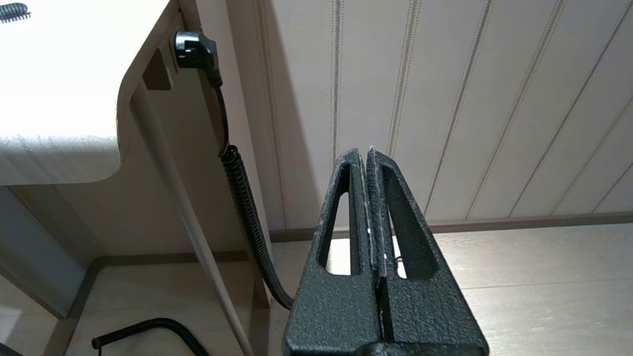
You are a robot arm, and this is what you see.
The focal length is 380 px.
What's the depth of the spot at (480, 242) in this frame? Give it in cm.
108.5cm
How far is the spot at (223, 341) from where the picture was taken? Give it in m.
1.008m
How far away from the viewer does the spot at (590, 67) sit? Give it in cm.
68.1cm
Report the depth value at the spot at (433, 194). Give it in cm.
97.4cm
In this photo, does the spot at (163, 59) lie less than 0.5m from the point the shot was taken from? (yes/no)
yes
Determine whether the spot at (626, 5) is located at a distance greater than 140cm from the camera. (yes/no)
no
